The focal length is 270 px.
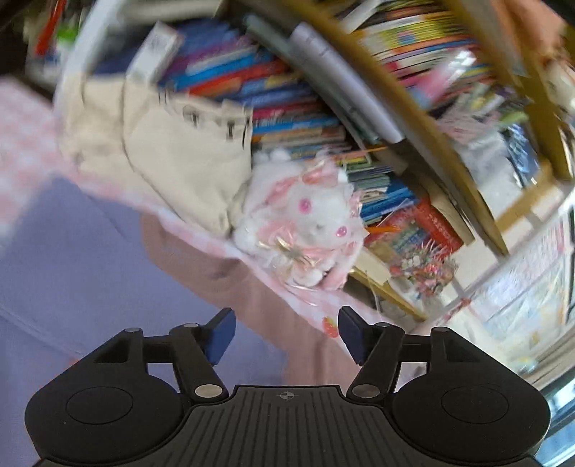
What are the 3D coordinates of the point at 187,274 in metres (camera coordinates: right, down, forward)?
(-0.107, 0.028, 0.269)

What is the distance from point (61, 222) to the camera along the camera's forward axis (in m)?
0.177

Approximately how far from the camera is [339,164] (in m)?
0.449

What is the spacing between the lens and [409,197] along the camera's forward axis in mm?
500

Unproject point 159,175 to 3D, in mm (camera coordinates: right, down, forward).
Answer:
(-164, -92, 306)

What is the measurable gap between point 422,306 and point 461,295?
0.380ft

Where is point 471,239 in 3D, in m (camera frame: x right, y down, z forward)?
(0.462, -0.022, 0.564)

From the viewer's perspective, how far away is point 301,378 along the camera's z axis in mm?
278

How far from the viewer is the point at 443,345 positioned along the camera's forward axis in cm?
7.7

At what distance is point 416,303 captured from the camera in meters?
0.630

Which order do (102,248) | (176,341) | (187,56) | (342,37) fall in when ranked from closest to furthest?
1. (176,341)
2. (102,248)
3. (342,37)
4. (187,56)

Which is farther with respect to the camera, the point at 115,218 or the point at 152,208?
the point at 152,208

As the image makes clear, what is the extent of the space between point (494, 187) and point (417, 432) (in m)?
0.515

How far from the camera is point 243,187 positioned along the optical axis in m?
0.358

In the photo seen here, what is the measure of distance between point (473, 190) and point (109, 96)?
1.968 feet

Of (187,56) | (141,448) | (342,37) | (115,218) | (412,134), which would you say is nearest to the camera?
(141,448)

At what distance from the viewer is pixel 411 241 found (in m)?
0.539

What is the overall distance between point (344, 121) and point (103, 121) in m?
0.345

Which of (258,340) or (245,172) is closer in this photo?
(258,340)

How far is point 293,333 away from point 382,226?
270mm

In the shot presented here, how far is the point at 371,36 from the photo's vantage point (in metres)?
0.307

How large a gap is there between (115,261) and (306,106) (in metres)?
0.347

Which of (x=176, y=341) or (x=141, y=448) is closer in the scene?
(x=141, y=448)
